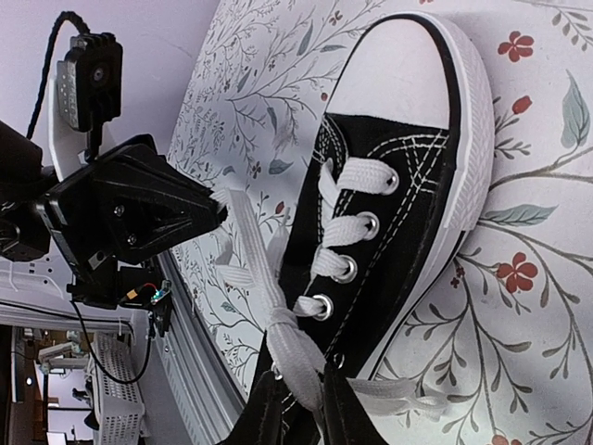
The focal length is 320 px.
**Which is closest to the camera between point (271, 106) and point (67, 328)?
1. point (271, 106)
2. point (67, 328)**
1.

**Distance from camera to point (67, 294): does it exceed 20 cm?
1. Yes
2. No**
1.

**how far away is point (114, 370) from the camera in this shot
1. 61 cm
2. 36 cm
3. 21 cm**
1.

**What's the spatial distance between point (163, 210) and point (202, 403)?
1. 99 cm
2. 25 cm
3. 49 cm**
2.

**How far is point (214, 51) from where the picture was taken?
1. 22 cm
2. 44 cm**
2.

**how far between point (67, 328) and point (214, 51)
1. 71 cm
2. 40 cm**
1.

